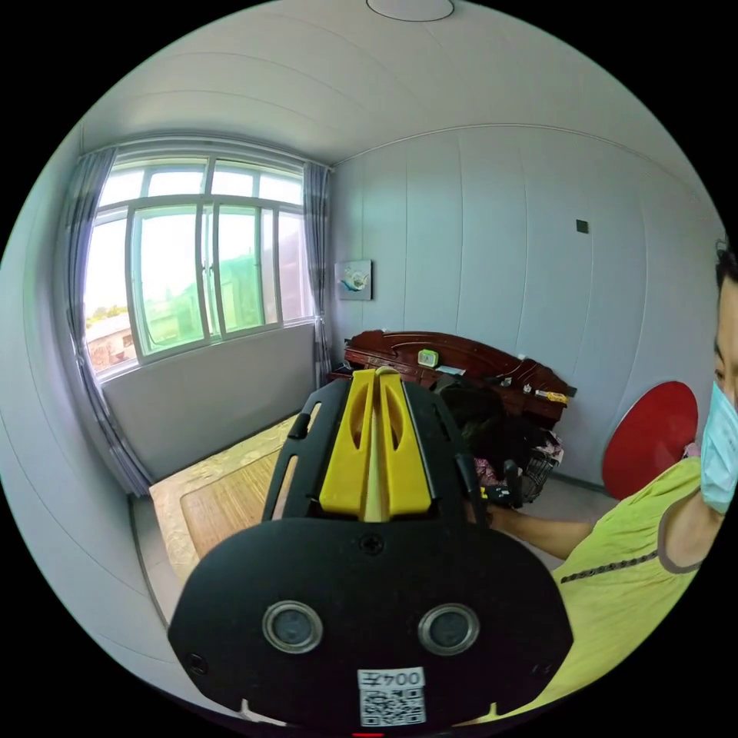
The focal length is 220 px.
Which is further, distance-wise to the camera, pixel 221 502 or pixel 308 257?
pixel 308 257

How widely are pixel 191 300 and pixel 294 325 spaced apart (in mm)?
1187

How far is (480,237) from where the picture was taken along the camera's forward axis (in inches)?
57.68

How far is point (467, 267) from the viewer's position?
5.327ft

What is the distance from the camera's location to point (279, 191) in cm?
182.5

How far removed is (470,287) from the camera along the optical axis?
1.679 meters

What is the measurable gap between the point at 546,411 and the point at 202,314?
311.1 centimetres

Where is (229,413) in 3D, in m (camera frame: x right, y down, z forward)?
(-1.495, 0.410, 1.957)

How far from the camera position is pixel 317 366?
276.9cm

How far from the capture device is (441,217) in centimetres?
158.2

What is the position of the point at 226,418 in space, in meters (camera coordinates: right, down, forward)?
(-1.524, 0.465, 1.933)

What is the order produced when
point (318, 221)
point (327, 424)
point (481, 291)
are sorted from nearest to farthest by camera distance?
point (327, 424) < point (481, 291) < point (318, 221)

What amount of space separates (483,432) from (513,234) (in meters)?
1.548

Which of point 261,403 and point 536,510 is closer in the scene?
point 536,510

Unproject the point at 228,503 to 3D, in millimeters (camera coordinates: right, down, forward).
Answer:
(-804, 725, 922)

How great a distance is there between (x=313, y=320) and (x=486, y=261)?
2.051 m

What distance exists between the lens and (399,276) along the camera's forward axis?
6.730 feet

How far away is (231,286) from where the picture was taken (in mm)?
1804

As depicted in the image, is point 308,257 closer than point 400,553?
No

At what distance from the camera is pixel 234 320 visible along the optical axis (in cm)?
192.9

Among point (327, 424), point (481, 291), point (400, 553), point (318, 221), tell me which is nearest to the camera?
point (400, 553)

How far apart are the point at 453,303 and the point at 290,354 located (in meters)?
1.855

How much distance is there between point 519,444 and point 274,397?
2417 millimetres
